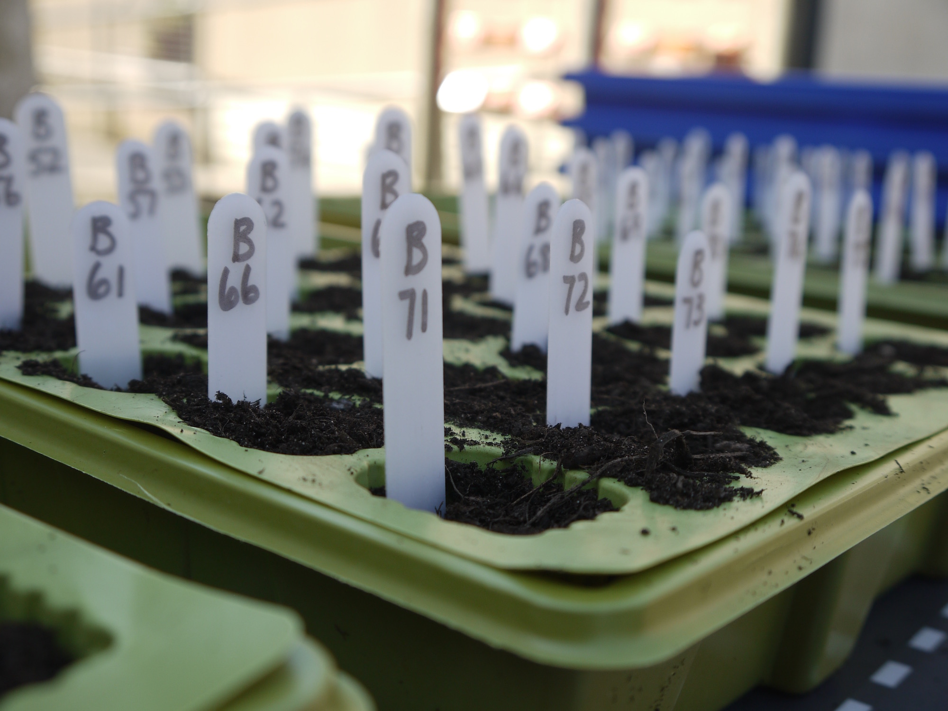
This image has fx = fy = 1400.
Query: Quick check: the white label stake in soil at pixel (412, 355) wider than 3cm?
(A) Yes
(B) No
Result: B
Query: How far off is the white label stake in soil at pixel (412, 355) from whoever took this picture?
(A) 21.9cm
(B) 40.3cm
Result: B
